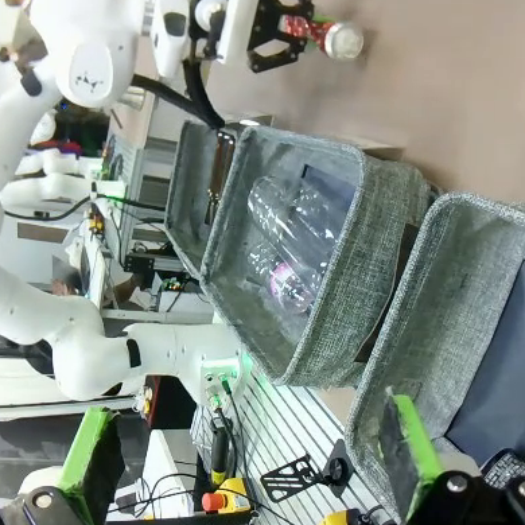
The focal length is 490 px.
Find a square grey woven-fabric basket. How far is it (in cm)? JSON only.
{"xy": [314, 353], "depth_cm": 40.8}
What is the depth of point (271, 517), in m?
0.880
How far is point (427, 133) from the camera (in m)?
0.430
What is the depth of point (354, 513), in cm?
65.4
